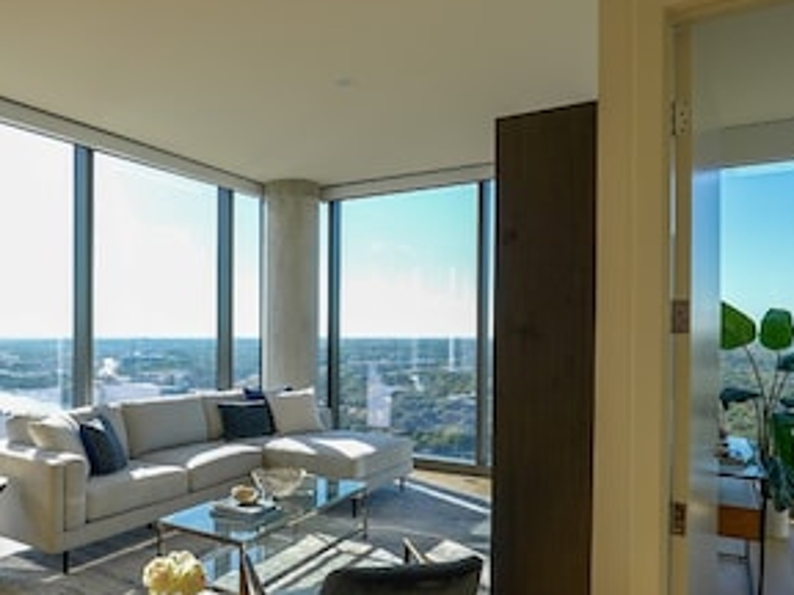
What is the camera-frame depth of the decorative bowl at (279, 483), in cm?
364.4
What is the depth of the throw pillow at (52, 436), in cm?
389.8
